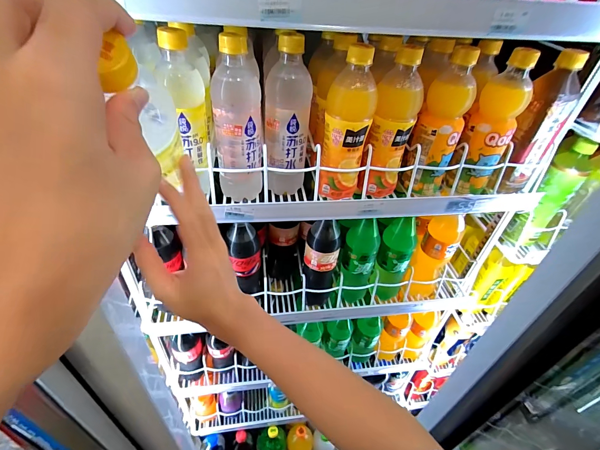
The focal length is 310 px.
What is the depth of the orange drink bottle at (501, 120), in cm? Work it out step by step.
Edges: (529, 47), (459, 194)
Real size ~ 23.4 cm
Apparent size = sqrt((529 - 459)**2 + (194 - 47)**2) = 163 px
Distance = focal length * real size / apparent size = 310 * 23.4 / 163 = 44.5 cm
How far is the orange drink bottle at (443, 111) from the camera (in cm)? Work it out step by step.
Edges: (470, 45), (412, 196)
Real size ~ 23.0 cm
Apparent size = sqrt((470 - 412)**2 + (196 - 45)**2) = 162 px
Distance = focal length * real size / apparent size = 310 * 23.0 / 162 = 44.0 cm
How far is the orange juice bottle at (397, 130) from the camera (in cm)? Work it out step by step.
Edges: (409, 43), (381, 198)
Real size ~ 22.2 cm
Apparent size = sqrt((409 - 381)**2 + (198 - 43)**2) = 158 px
Distance = focal length * real size / apparent size = 310 * 22.2 / 158 = 43.6 cm
